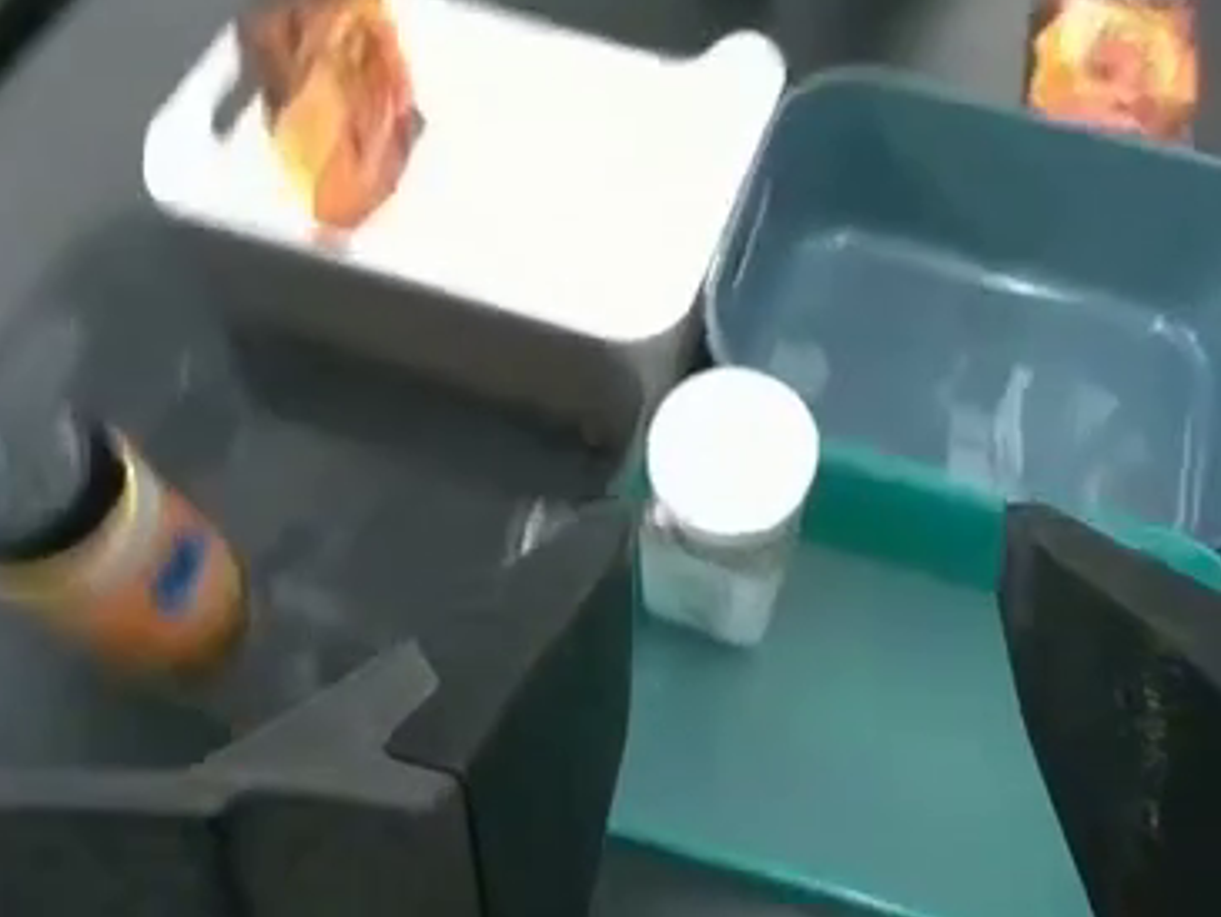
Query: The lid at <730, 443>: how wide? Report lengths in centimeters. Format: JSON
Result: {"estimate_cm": 4.5}
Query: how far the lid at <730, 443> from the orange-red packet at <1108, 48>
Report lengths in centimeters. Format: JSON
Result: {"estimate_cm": 33.1}
